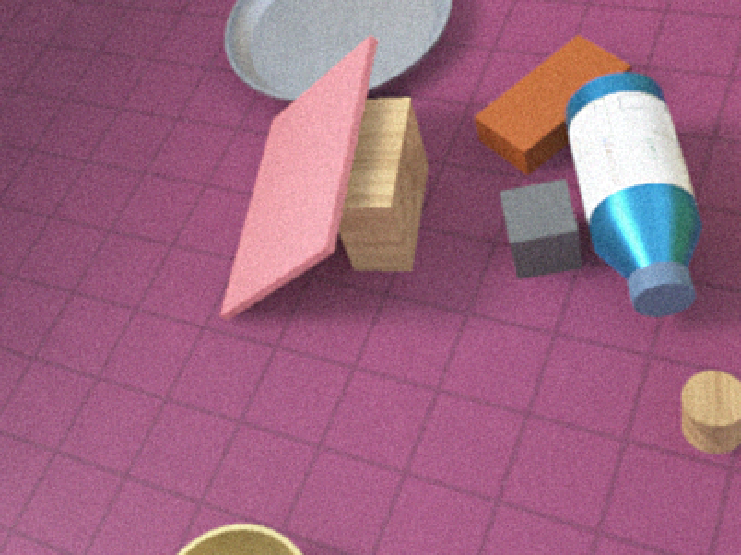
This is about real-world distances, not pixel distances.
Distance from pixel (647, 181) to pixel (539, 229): 2.4 inches
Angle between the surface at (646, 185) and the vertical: 85°
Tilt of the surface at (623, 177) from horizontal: 15°
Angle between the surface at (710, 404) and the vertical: 90°
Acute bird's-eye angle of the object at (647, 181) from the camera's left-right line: 87°
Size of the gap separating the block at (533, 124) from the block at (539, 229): 1.4 inches
